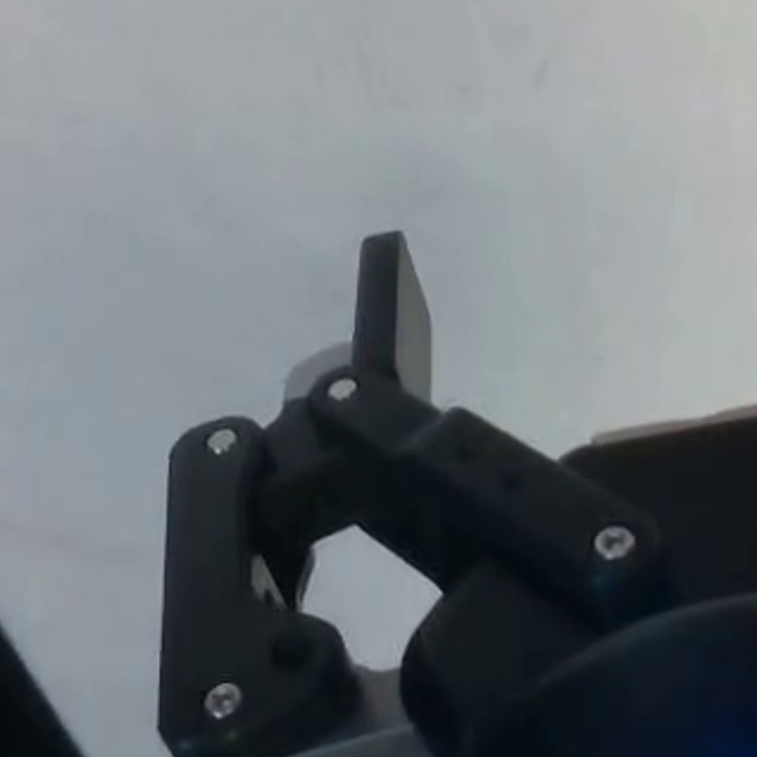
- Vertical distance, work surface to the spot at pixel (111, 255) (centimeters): 0
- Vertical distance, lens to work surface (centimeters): 43
